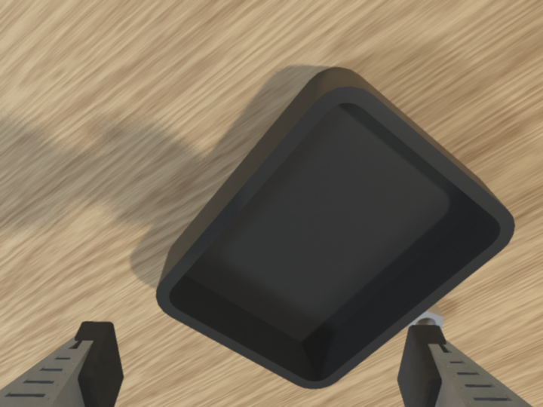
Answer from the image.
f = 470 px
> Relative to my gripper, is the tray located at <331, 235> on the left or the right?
right
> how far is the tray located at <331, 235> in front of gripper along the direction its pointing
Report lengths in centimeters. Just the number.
9.6
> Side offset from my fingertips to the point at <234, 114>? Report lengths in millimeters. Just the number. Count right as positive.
-11
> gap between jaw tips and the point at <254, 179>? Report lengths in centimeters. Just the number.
7.3
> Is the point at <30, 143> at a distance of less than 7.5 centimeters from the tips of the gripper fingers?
Nope
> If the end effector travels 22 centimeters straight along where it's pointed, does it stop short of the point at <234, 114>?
Nope
